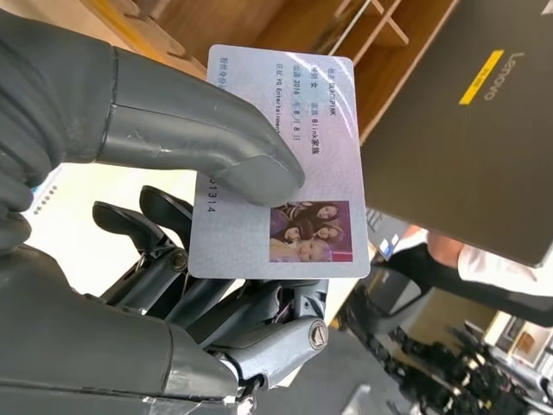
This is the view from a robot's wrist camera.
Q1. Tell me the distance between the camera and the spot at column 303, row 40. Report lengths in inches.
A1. 8.5 inches

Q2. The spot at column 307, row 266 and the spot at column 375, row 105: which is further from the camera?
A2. the spot at column 375, row 105

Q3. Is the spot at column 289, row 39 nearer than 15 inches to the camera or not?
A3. yes

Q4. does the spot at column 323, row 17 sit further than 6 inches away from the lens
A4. yes

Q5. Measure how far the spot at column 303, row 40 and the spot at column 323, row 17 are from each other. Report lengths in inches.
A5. 0.6 inches

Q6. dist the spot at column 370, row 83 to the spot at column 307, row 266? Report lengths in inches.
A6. 6.3 inches

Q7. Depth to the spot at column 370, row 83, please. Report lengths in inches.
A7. 9.4 inches

